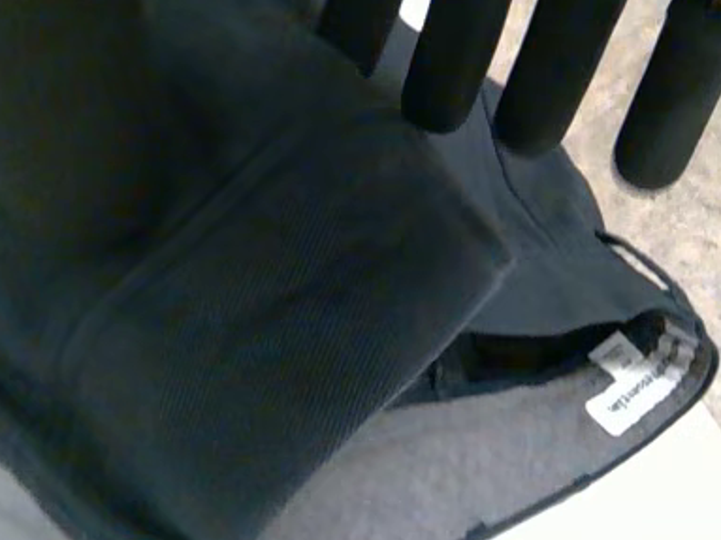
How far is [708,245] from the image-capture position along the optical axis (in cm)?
55.2

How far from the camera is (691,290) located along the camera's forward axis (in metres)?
0.558

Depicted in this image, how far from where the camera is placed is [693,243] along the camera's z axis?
559 millimetres

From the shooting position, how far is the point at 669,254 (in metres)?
0.569

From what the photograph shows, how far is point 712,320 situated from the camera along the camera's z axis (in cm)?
54.8
